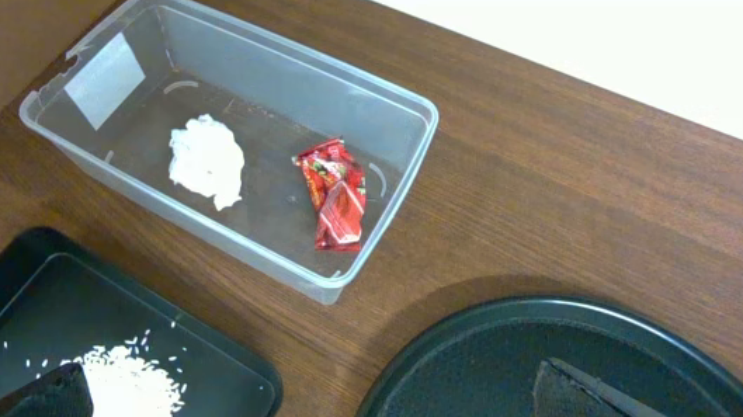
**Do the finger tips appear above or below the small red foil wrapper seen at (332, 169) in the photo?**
below

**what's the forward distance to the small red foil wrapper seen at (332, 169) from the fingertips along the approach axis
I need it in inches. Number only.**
13.2

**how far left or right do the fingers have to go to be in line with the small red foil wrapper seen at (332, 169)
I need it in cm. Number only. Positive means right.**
1.4

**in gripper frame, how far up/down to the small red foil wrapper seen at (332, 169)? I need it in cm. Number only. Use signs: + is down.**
7.0

